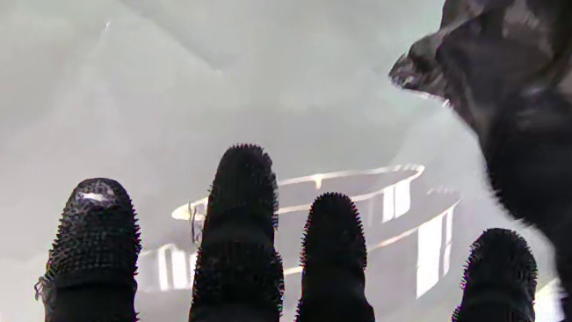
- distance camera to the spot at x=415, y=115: 27.3 inches
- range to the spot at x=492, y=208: 33.4 inches
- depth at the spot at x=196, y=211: 23.3 inches
